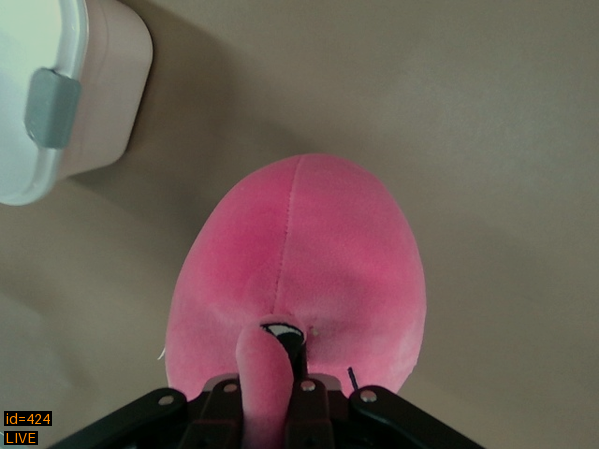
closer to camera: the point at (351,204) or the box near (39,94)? The point at (351,204).
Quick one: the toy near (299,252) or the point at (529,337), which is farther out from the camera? The point at (529,337).
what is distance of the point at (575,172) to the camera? 0.360 m.
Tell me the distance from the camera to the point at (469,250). 0.404 m.
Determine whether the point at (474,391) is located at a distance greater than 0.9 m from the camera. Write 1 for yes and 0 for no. 0
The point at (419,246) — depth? 0.416 m.
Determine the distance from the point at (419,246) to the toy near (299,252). 0.284 m.
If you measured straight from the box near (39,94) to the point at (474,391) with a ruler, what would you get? 0.557 m.
